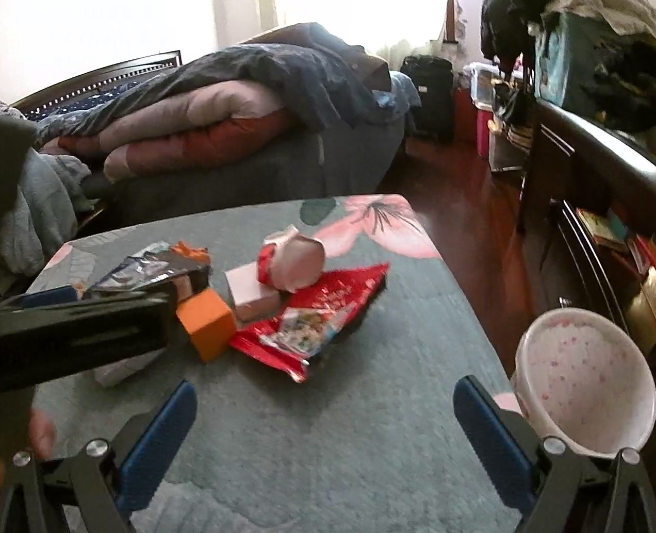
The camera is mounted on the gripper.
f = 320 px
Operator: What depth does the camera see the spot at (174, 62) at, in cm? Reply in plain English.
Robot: The spot at (174, 62) has a depth from the camera of 228.3 cm.
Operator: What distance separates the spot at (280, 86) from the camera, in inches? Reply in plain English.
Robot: The spot at (280, 86) has a depth from the camera of 20.3 in.
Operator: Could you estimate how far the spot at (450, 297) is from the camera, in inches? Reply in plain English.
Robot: Measured from the camera, the spot at (450, 297) is 10.1 in away.
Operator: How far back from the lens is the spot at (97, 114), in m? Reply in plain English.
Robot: Relative to the camera, the spot at (97, 114) sits at a depth of 0.668 m.
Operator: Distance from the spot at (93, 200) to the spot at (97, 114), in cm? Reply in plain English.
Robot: The spot at (97, 114) and the spot at (93, 200) are 26.3 cm apart.
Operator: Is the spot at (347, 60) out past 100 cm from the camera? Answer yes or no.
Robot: no
